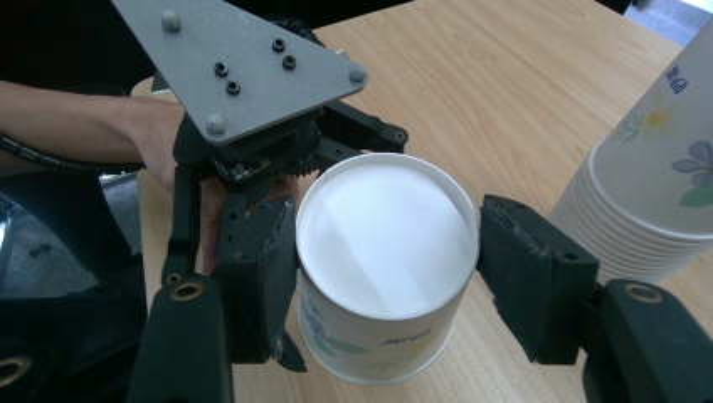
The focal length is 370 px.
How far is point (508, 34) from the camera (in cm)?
45.4
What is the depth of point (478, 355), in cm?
23.5
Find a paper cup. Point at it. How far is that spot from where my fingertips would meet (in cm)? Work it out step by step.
Where the fingertips would meet: pixel (384, 222), depth ≈ 11.2 cm
Paper cup: pixel (387, 217), depth ≈ 10.2 cm
Ahead = object depth − fingertip depth = 10.2 − 11.2 = -1.0 cm
Right of the fingertips ≈ 0.0 cm
Down from the fingertips ≈ -0.2 cm
Straight-line distance = √(ahead² + right² + down²) = √((-1.0)² + 0.0² + (-0.2)²) = 1.0 cm
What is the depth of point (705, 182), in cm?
14.8
